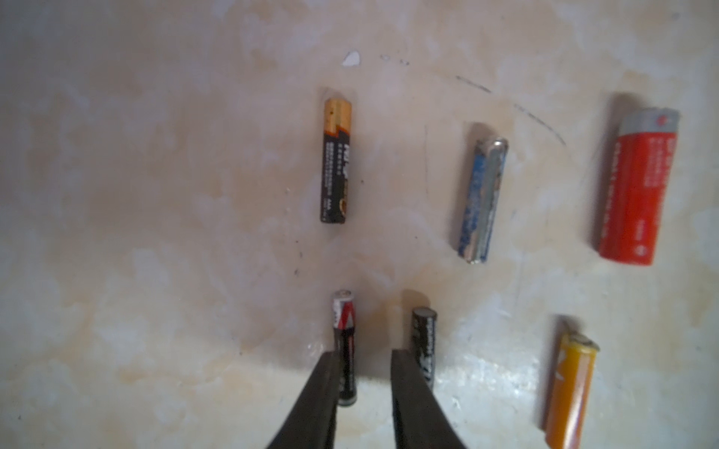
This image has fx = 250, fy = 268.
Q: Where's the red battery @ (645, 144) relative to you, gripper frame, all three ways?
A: 9.3 cm right, 7.2 cm up and 2.2 cm forward in the gripper frame.
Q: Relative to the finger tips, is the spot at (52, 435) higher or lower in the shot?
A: In the shot, the spot at (52, 435) appears lower than the finger tips.
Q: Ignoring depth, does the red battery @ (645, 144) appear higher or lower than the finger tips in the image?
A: In the image, the red battery @ (645, 144) appears higher than the finger tips.
